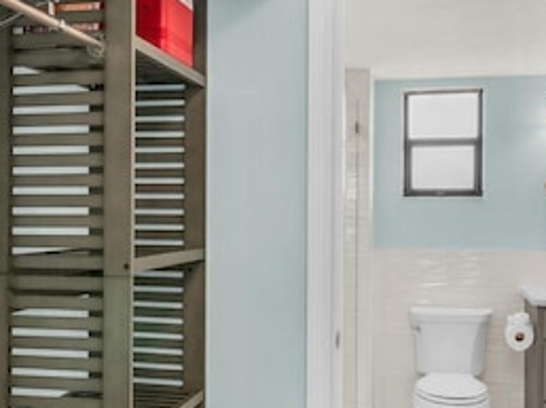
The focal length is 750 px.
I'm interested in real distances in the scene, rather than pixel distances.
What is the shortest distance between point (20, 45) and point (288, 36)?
88 centimetres

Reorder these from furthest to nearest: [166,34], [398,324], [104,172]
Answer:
[398,324]
[166,34]
[104,172]

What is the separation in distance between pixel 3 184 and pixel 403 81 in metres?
3.45

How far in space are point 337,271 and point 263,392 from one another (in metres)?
0.46

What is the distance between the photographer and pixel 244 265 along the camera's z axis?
2434mm

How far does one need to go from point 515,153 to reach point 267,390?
2.82 metres

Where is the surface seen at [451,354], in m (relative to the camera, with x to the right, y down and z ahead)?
(1.01, 0.85, 4.18)

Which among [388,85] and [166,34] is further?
[388,85]

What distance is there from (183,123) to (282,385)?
0.91 meters

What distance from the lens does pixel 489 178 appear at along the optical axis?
4.62m

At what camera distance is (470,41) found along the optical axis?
3968 mm

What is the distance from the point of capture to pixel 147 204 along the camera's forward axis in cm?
248

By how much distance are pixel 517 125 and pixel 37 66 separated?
3.47 m

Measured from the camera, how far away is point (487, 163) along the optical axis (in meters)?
4.64

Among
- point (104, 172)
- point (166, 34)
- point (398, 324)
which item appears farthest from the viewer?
point (398, 324)

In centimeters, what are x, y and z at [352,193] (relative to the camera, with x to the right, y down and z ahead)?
(41, -5, 389)

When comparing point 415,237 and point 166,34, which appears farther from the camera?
point 415,237

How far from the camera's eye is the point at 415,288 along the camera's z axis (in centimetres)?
463

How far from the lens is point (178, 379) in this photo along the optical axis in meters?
2.42

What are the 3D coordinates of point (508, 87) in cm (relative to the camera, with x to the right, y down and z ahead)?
(146, -71, 466)

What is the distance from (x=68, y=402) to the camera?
1.80 m

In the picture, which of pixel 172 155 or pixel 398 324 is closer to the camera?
pixel 172 155

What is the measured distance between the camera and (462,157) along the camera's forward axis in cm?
476
